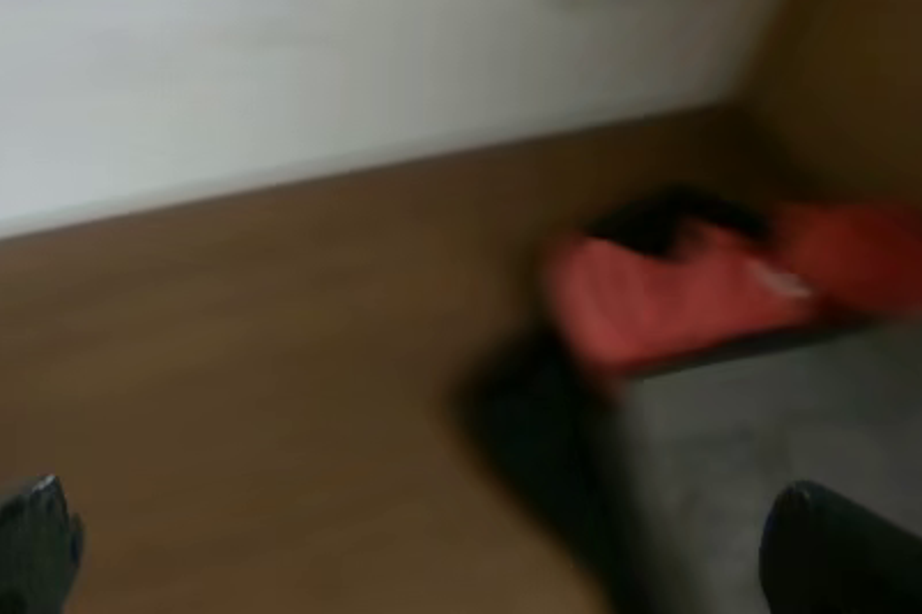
How much lateral travel brings the tool tip in line with the red garment at pixel 697,302? Right 7.1 inches.
Please say distance from gripper finger tip until the grey-olive garment at pixel 838,442. 15.9 inches.
would 8 inches of forward travel leave the gripper short of the red garment at pixel 697,302
Write 1 for yes and 0 for no. 1
